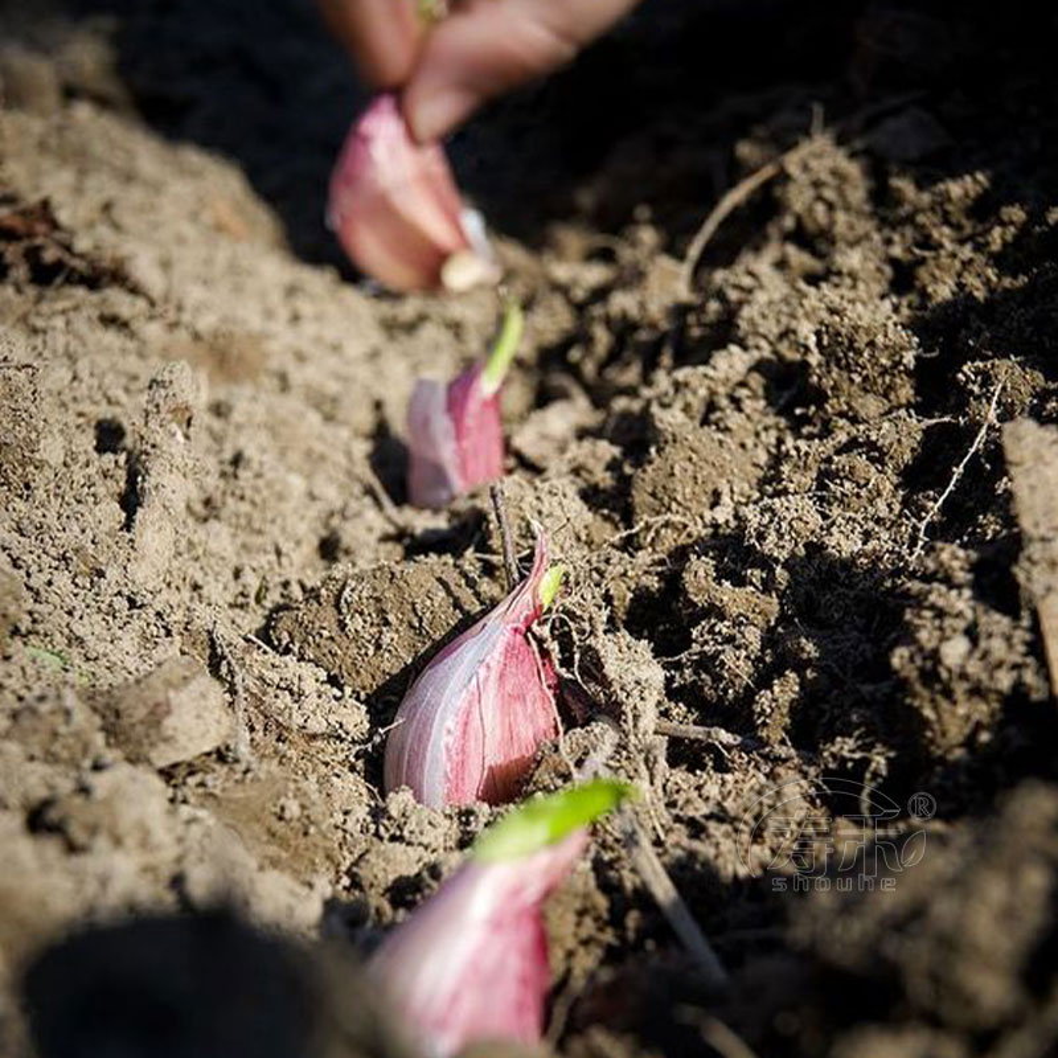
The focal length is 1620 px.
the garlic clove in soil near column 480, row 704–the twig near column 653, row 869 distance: 0.03 m
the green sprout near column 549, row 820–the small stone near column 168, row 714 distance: 0.05 m
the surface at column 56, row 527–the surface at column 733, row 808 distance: 0.10 m
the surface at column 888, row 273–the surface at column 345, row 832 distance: 0.13 m
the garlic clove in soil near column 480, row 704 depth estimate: 0.20 m
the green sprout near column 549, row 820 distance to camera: 0.16 m
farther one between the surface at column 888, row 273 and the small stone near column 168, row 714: the surface at column 888, row 273
